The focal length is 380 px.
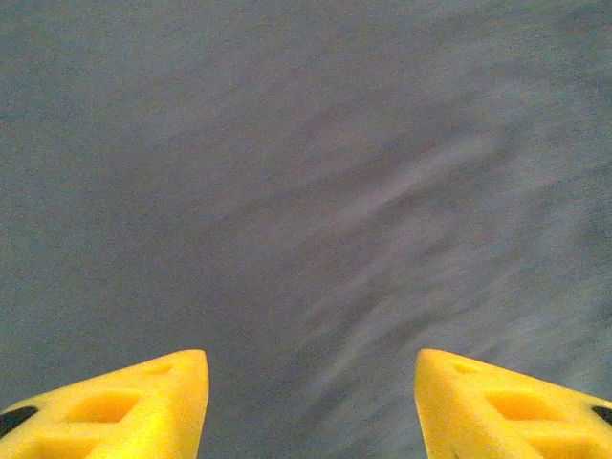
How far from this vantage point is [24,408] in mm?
64

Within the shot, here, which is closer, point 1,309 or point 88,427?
point 88,427

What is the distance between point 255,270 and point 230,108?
0.07 meters

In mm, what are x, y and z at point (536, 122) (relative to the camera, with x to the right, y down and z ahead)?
(93, -43, 152)

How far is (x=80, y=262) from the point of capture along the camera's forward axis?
166 mm

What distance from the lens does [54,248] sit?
0.548 ft

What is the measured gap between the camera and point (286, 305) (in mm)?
161

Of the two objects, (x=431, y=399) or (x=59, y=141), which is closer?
(x=431, y=399)

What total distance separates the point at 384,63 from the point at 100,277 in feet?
0.51

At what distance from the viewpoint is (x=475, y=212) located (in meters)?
0.15

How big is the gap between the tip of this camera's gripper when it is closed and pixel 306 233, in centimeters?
7.4

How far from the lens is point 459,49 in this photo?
153 mm

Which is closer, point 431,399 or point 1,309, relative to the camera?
point 431,399

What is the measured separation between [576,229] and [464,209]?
46 mm

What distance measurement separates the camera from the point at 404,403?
0.524 ft

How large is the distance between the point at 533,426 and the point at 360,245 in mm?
104

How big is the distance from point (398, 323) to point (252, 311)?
0.205ft

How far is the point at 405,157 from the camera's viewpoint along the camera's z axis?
0.512ft

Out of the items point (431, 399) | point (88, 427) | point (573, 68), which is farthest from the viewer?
point (573, 68)

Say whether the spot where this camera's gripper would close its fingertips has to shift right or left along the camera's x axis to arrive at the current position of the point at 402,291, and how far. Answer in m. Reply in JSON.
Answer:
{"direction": "right", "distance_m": 0.039}

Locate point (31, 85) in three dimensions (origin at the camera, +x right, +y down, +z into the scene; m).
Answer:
(-0.124, -0.063, 0.165)

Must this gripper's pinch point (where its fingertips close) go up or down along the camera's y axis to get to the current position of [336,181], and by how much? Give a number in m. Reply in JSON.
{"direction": "up", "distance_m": 0.054}

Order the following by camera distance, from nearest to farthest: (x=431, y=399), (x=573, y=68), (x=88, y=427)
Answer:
(x=88, y=427) → (x=431, y=399) → (x=573, y=68)

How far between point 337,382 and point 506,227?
3.83 inches

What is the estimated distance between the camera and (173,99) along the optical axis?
16.1 cm

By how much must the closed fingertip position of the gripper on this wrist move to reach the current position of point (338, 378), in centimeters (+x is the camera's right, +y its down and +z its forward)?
(1.2, 3.0, 6.8)

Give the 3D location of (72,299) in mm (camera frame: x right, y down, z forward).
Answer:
(-107, 33, 167)
